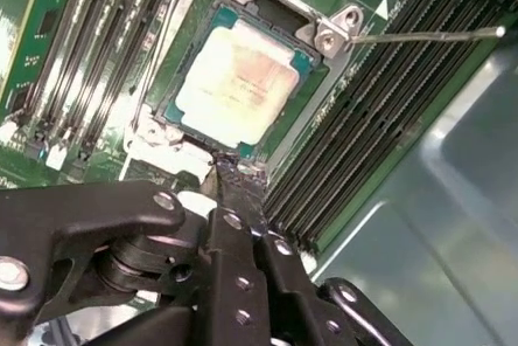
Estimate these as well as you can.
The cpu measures 44 mm across.
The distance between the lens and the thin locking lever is 148 mm.
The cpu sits 195 mm from the camera.
